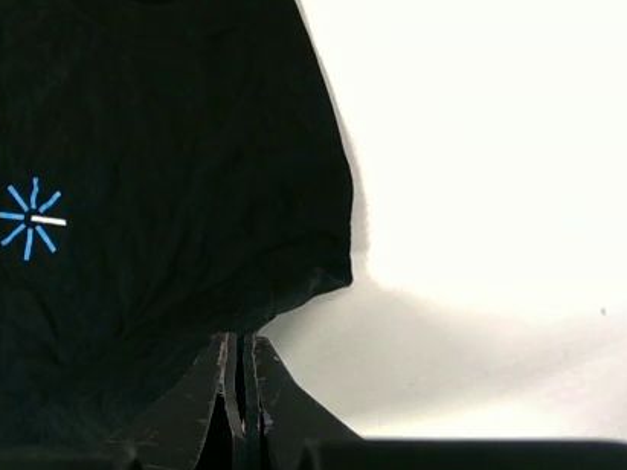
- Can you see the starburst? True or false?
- True
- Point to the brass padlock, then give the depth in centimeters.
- Brass padlock not visible
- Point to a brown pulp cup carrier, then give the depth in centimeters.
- Not in frame
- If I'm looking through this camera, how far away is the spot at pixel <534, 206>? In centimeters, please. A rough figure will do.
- 33 cm
